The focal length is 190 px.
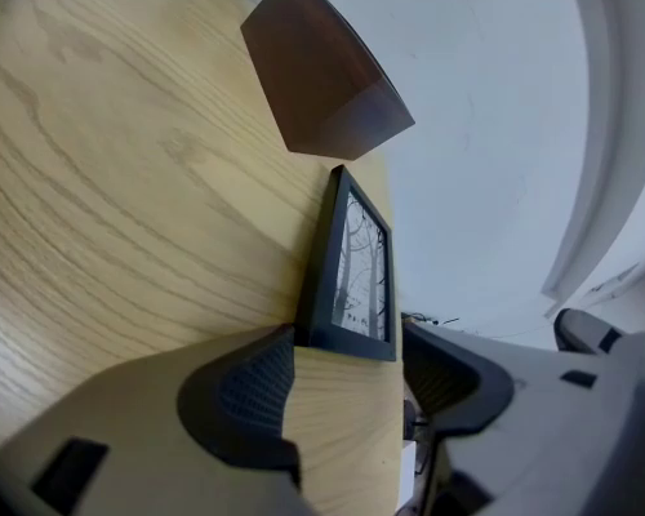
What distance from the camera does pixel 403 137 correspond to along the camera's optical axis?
0.369 meters

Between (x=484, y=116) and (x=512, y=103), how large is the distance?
7.9 cm

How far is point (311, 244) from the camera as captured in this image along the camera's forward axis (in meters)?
0.148

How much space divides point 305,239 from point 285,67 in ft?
0.510

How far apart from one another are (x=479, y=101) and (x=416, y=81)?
0.500 ft

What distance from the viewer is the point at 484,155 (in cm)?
34.9

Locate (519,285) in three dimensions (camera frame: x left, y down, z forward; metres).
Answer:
(-1.294, 0.238, 0.925)

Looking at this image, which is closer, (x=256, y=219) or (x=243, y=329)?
(x=243, y=329)

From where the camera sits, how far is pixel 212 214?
10.1 cm

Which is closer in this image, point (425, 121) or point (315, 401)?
point (315, 401)

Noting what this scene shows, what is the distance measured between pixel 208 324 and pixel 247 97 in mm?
174

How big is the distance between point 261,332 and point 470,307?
1715mm

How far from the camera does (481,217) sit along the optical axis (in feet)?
1.714

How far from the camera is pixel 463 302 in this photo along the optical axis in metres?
1.185

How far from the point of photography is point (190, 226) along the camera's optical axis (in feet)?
0.299

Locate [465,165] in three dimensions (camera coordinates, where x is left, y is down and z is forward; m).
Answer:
(-0.369, -0.236, 0.389)

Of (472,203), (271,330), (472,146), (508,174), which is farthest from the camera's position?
(472,203)

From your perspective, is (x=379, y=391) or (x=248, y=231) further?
(x=379, y=391)

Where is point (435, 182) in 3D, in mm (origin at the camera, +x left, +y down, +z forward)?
(-309, -205, 453)

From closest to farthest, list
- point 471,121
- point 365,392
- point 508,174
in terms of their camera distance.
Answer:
point 365,392 → point 471,121 → point 508,174

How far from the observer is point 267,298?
114mm

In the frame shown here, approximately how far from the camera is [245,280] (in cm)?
10.7

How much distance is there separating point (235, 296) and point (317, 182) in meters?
0.126
